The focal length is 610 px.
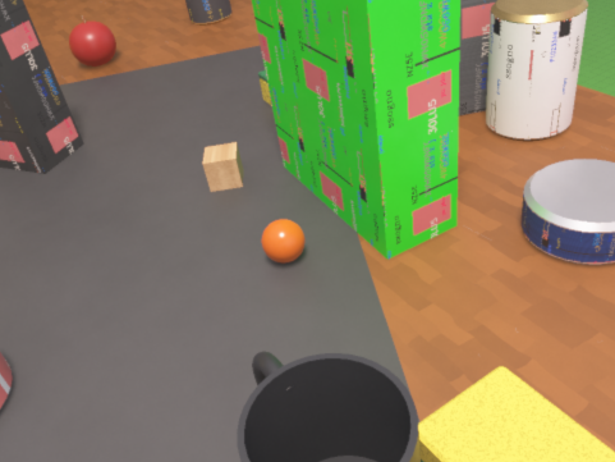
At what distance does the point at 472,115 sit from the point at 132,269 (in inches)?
13.76

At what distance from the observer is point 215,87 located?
0.737 metres

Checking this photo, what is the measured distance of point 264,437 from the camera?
0.886ft

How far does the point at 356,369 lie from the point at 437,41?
0.208 metres

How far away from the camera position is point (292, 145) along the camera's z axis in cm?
52.3

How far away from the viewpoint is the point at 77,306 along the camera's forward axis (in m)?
0.450

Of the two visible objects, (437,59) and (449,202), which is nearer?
(437,59)

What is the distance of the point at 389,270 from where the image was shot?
0.432m

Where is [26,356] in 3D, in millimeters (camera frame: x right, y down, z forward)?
(-195, 87, 415)

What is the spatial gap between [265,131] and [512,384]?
396 millimetres

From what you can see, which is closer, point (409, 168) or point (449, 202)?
point (409, 168)

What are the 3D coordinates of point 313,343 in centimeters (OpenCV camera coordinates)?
(0.4, 7.2, 38.7)

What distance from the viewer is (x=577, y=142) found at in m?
0.528

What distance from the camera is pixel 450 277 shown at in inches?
16.46

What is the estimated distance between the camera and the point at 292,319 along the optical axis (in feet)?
1.335

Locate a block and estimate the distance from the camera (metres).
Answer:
[223,167], 0.536 metres

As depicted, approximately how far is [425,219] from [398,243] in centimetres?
2.6
